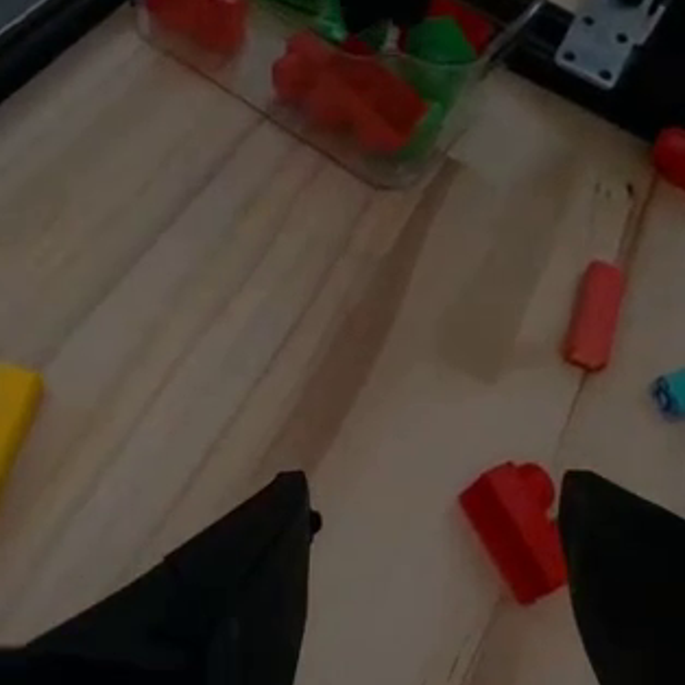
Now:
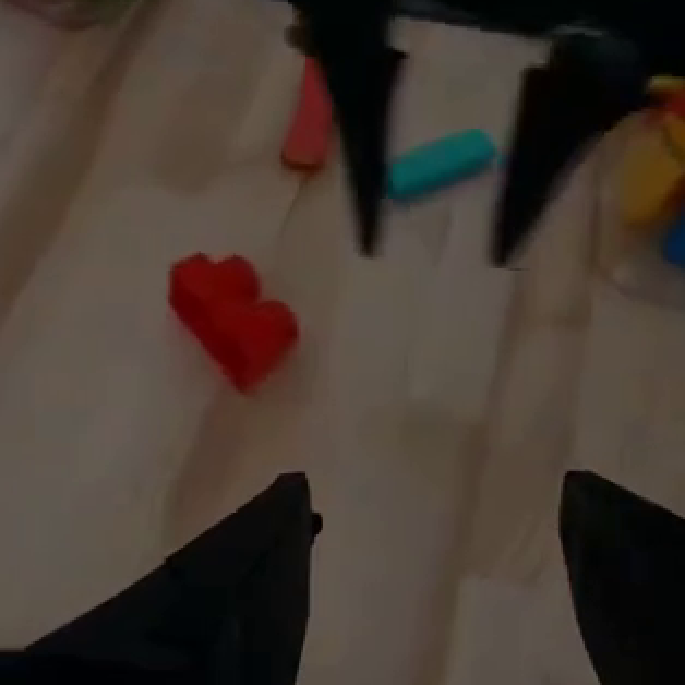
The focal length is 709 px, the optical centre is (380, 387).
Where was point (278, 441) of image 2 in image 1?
[554, 664]
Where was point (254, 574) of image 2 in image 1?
on the gripper
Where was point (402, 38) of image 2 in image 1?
[674, 241]
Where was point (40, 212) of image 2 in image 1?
[343, 377]
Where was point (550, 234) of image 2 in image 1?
out of view
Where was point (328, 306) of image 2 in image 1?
hidden
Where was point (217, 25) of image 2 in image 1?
[506, 203]
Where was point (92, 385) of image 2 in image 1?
[384, 571]
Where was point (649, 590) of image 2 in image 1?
on the gripper
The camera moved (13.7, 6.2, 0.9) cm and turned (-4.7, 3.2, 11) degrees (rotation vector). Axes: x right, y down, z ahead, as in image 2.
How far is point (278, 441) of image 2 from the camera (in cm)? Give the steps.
In image 1: (554, 664)
Lens distortion: small
Without the rotation = (554, 664) rotated by (4.7, -3.2, -11) degrees = (551, 563)
Parallax in x = 551 - 278 = 273 px
Pixels from centre = 551 - 380 = 171 px
Depth = (focal length × move right - pixels from centre × move ahead) / parallax = (709 × 13.7 - 171 × 0.9) / 273 = (9713.3 - 153.9) / 273 = 9559.4 / 273 = 35.0 cm
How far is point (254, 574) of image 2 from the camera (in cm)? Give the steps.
In image 1: it moves with the camera, so can't triangulate
Estimated depth ≈ 7.3 cm
